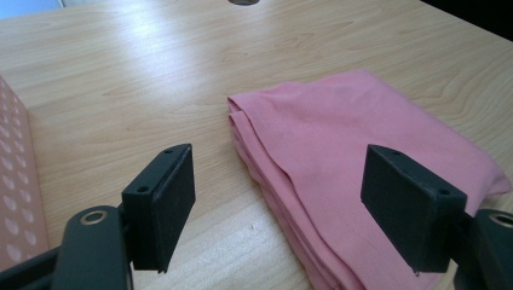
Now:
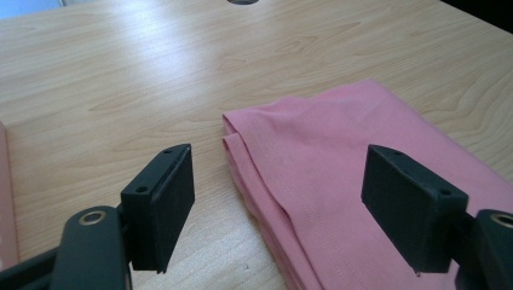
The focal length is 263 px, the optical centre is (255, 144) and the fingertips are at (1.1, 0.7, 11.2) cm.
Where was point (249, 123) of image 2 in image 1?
[252, 103]
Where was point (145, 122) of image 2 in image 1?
[156, 105]
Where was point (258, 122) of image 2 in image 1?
[260, 103]
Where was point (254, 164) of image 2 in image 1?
[258, 137]
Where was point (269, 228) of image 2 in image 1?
[272, 191]
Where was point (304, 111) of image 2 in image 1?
[302, 94]
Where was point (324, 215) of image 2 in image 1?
[321, 179]
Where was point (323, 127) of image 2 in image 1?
[319, 107]
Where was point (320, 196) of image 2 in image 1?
[317, 163]
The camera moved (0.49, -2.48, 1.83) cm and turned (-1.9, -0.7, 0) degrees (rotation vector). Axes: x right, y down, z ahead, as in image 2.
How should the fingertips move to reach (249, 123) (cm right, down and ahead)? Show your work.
Match in image 1: (252, 103)
Lens distortion: small
With the camera's turn undone = (252, 103) rotated by (1.9, 0.7, 0) degrees = (255, 94)
Disparity in y = 94 − 123 = -29 px
Pixels from centre = 94 − 144 = -50 px
Depth = (focal length × move down − pixels from centre × move ahead) ÷ disparity = (263 × (-2.48) − (-50) × 1.83) ÷ (-29) = (-652.24 − (-91.5)) ÷ (-29) = -560.74 ÷ (-29) = 19.3 cm
Right of the camera = (x − centre x) × depth ÷ focal length = (249 − 255) × 19.3 ÷ 263 = -0.4 cm
Down from the camera = (y − centre y) × depth ÷ focal length = (123 − 144) × 19.3 ÷ 263 = -1.5 cm
Offset = (right, down, depth) − fingertips = (-0.4, -1.5, 19.3) − (1.1, 0.7, 11.2) = (-1.5, -2.2, 8.1) cm
Would the fingertips close on that exact spot? no
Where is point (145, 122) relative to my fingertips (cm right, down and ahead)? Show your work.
Match in image 1: (156, 105)
Lens distortion: small
With the camera's turn undone = (156, 105) rotated by (1.9, 0.7, 0) degrees = (159, 96)
Disparity in y = 96 − 122 = -26 px
Pixels from centre = 96 − 144 = -48 px
Depth = (focal length × move down − pixels from centre × move ahead) ÷ disparity = (263 × (-2.48) − (-48) × 1.83) ÷ (-26) = (-652.24 − (-87.84)) ÷ (-26) = -564.4 ÷ (-26) = 21.7 cm
Right of the camera = (x − centre x) × depth ÷ focal length = (145 − 255) × 21.7 ÷ 263 = -9.1 cm
Down from the camera = (y − centre y) × depth ÷ focal length = (122 − 144) × 21.7 ÷ 263 = -1.8 cm
Offset = (right, down, depth) − fingertips = (-9.1, -1.8, 21.7) − (1.1, 0.7, 11.2) = (-10.2, -2.5, 10.5) cm
Would the fingertips close on that exact spot? no
